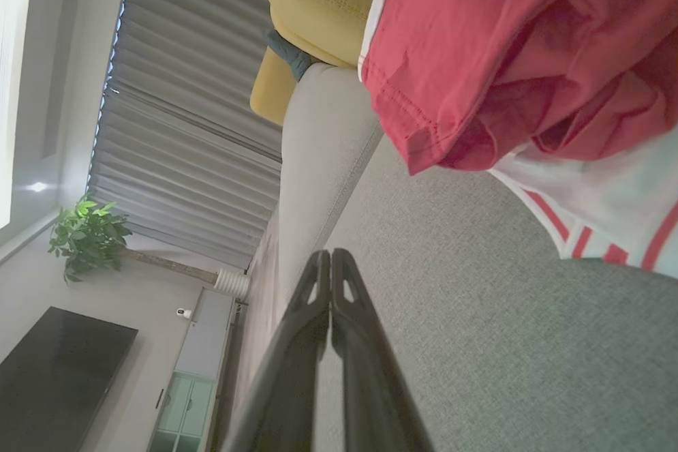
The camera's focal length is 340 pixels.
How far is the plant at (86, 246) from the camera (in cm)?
336.9
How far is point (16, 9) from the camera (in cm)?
231.3
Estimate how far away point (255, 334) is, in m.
2.61
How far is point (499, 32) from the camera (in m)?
0.12
